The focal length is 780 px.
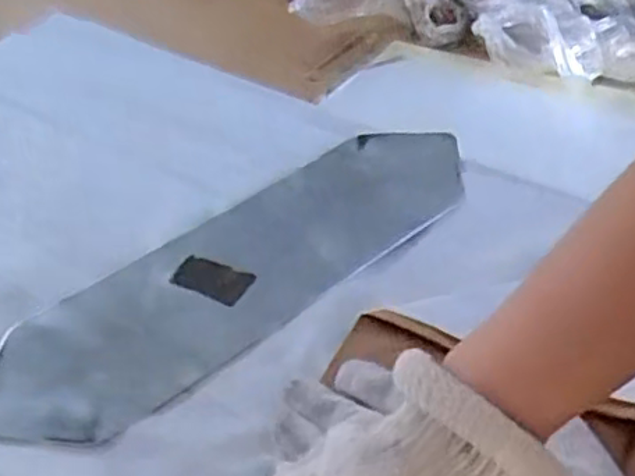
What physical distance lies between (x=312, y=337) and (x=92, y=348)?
118mm

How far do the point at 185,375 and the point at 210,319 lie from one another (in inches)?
1.46

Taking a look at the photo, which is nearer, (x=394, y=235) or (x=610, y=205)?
(x=610, y=205)

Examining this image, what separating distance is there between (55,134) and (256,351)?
246 millimetres

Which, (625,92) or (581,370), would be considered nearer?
(581,370)

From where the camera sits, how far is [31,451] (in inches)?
14.48

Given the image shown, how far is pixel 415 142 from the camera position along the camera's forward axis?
0.522 m

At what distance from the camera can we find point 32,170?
520 mm

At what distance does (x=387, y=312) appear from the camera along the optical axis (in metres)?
0.405

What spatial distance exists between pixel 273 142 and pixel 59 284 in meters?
0.169

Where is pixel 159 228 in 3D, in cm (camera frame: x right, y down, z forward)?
(-9.7, -0.6, 47.7)

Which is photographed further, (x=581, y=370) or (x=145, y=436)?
(x=145, y=436)

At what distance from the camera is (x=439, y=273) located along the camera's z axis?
1.423 feet

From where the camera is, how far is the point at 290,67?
2.494 feet

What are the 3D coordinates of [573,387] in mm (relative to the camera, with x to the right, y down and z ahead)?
(89, 52, 276)

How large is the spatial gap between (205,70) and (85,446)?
0.311 metres

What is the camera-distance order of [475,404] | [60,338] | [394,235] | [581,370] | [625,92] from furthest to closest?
[625,92]
[394,235]
[60,338]
[581,370]
[475,404]

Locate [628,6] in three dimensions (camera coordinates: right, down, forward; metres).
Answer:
(0.243, -0.181, 0.618)

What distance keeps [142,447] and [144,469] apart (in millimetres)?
12

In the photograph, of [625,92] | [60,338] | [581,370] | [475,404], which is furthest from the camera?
[625,92]

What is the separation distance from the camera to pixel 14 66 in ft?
1.970

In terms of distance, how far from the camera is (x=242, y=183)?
1.623 feet

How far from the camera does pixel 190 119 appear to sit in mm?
548
